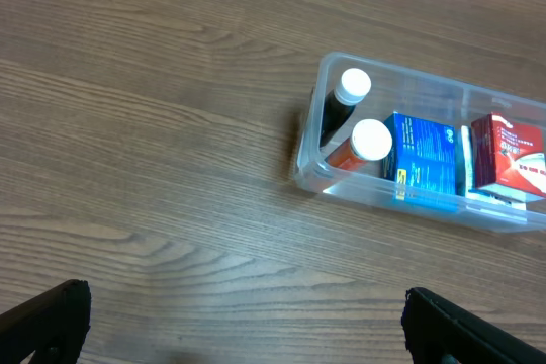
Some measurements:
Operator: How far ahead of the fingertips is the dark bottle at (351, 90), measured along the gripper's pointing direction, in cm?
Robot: 24 centimeters
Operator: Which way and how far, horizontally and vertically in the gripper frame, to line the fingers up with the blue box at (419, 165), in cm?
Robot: 20 centimeters to the right and 8 centimeters down
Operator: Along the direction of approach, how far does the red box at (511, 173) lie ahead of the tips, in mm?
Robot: 249 millimeters
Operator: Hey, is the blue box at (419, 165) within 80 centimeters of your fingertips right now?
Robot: yes
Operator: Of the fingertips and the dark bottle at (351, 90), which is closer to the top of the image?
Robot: the dark bottle at (351, 90)
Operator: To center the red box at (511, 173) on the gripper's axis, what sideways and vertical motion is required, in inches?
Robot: 11 inches to the right and 3 inches down
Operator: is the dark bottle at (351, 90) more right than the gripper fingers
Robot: yes
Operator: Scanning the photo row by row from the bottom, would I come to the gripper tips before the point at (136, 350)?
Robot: no
